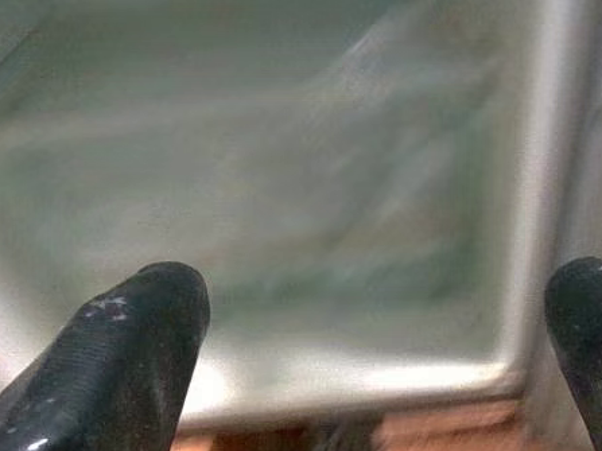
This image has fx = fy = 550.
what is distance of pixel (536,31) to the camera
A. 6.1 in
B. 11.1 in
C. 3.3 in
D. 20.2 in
B
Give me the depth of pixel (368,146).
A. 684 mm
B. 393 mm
B
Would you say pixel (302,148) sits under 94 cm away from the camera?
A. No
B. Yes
B
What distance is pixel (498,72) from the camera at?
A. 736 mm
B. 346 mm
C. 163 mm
B
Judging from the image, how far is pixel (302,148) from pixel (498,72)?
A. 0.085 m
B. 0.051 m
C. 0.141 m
C
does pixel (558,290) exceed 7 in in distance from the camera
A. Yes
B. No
B
